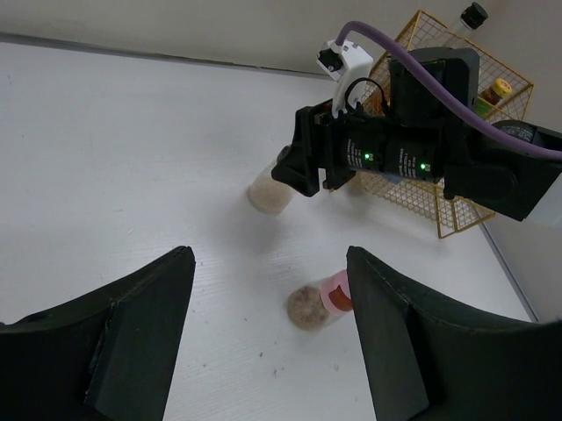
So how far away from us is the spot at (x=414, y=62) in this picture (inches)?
10.1in

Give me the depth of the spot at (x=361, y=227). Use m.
0.588m

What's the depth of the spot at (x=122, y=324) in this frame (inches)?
3.2in

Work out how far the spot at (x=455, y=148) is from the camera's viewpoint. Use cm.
28.8cm

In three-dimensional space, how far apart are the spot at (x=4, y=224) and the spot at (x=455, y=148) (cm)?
45.8cm

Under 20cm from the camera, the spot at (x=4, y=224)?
No

